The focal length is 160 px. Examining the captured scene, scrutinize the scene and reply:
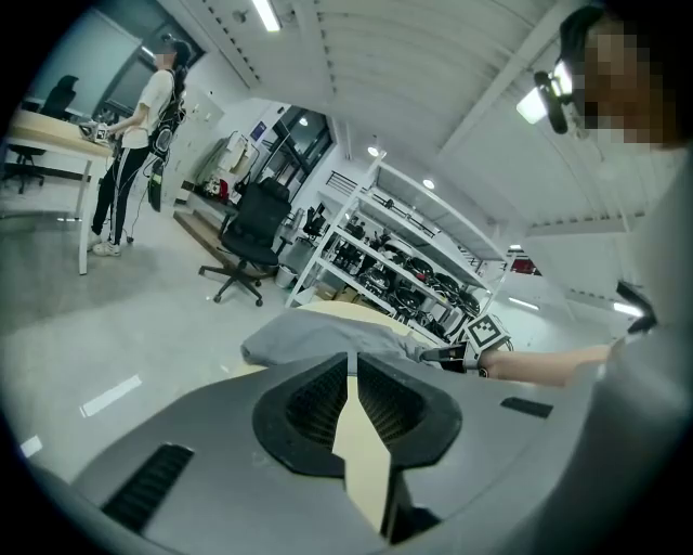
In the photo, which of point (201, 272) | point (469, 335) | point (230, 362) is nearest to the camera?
point (469, 335)

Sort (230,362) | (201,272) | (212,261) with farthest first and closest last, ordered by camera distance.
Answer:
(212,261), (201,272), (230,362)

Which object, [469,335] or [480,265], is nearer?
[469,335]

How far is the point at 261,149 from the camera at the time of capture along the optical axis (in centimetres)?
335.3

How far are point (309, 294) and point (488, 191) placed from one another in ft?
9.540

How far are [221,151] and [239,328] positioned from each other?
3.441m

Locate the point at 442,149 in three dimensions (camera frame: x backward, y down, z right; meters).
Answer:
(-1.616, -1.644, 1.195)

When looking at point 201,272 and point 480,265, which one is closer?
point 201,272

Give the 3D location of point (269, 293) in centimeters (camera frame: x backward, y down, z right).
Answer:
(-169.0, 18.4, -88.5)

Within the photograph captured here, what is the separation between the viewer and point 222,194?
2777 millimetres

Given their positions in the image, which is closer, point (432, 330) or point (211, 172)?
point (432, 330)

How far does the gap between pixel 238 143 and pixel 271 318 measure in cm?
352.2

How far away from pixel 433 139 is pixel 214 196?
4.061 metres

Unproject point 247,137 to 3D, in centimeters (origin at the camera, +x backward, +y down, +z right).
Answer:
(-254.6, -302.8, -220.9)

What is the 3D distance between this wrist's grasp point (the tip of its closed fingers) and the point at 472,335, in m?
0.306

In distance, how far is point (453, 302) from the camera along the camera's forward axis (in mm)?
1492

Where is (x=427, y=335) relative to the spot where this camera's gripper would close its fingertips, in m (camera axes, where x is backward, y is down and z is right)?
(-1.521, 0.591, 0.841)

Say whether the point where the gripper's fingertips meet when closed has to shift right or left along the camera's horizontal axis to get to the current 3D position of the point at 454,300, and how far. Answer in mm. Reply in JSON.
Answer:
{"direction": "right", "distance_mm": 1074}

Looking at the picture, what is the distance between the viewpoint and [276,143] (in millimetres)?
3693

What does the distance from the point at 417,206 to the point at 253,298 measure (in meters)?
2.125

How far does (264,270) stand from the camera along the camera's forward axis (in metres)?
1.923

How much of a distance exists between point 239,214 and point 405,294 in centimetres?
185.3

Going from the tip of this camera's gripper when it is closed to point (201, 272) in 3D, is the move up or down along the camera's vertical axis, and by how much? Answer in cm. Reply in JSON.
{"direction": "up", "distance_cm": 8.9}

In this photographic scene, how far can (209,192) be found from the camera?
2.469 meters

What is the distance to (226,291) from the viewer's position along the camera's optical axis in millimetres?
1259

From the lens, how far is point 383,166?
144.8 cm

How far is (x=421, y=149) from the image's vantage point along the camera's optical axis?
5.855ft
